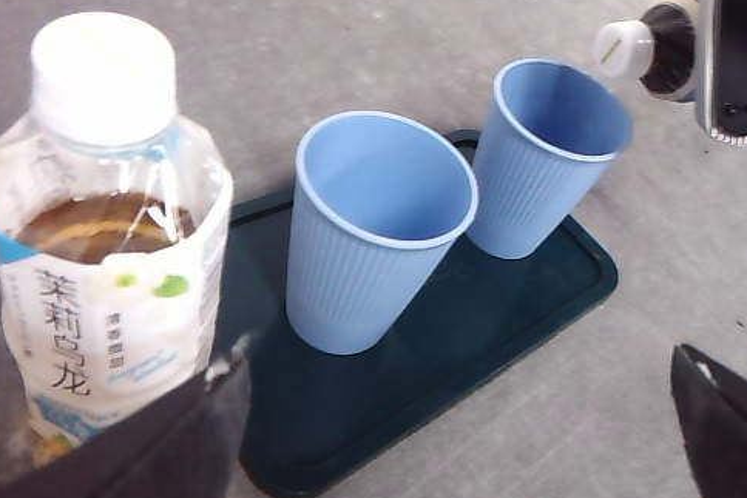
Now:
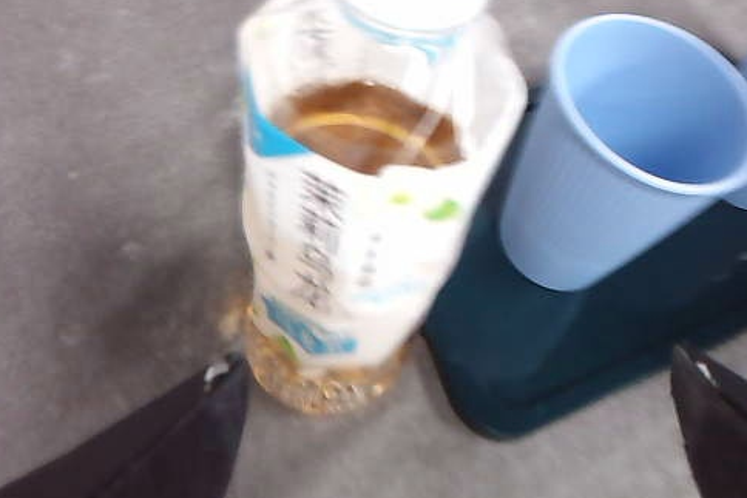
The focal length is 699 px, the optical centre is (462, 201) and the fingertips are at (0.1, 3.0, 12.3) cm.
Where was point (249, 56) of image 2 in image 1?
out of view
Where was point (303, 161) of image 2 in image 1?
[35, 262]
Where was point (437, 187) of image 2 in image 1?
[158, 266]
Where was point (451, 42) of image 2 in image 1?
[152, 150]
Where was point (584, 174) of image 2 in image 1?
[335, 248]
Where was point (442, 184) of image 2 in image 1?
[161, 263]
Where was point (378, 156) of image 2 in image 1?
[101, 249]
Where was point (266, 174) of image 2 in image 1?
[9, 280]
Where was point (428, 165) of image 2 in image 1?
[147, 250]
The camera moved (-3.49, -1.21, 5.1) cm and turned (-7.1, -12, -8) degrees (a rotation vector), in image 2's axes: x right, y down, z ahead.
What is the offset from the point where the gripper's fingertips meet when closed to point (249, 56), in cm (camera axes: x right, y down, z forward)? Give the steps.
In image 1: out of view, so can't triangulate
Depth ≈ 14.5 cm
Right of the camera = (x - centre x) * depth / focal length = (249 - 462) * 14.5 / 699 = -4.4 cm
Down from the camera = (y - centre y) * depth / focal length = (56 - 201) * 14.5 / 699 = -3.0 cm
Offset = (right, down, depth) - fingertips = (-4.4, -3.0, 14.5) - (0.1, 3.0, 12.3) = (-4.5, -6.0, 2.2) cm
Would the fingertips close on that exact spot? no
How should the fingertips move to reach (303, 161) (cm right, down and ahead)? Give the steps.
In image 1: (35, 262)
Lens distortion: small
With the camera's turn undone = (35, 262) rotated by (7.1, 12, 8) degrees = (217, 129)
Disparity in x = 217 - 303 = -86 px
Pixels from centre = 217 - 462 = -245 px
Depth = (focal length * move right - pixels from centre * move ahead) / disparity = (699 * (-3.49) - (-245) * 5.1) / (-86) = (-2439.51 - (-1249.5)) / (-86) = -1190.01 / (-86) = 13.8 cm
Right of the camera = (x - centre x) * depth / focal length = (303 - 462) * 13.8 / 699 = -3.1 cm
Down from the camera = (y - centre y) * depth / focal length = (161 - 201) * 13.8 / 699 = -0.8 cm
Offset = (right, down, depth) - fingertips = (-3.1, -0.8, 13.8) - (0.1, 3.0, 12.3) = (-3.2, -3.8, 1.5) cm
Would the fingertips close on that exact spot? no
